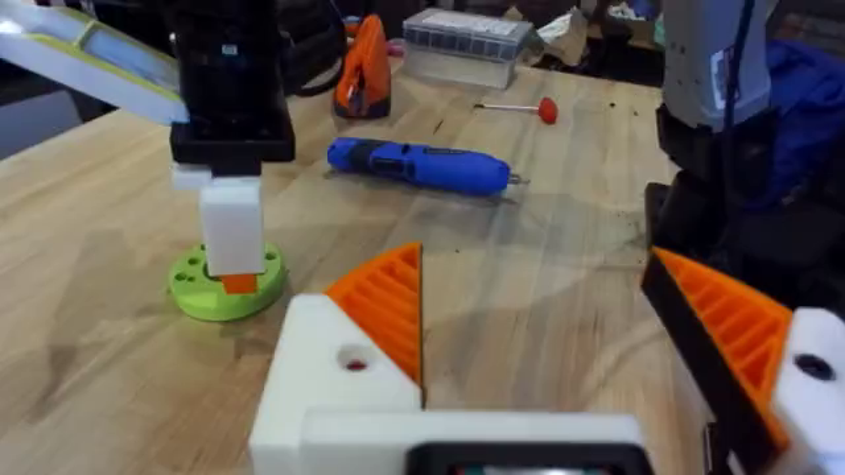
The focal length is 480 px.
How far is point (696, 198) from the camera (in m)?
0.421
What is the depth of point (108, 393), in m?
0.315
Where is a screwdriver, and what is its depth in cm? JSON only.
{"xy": [416, 166], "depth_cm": 52.1}
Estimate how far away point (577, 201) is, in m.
0.543
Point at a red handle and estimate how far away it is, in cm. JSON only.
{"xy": [548, 111], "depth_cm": 71.0}
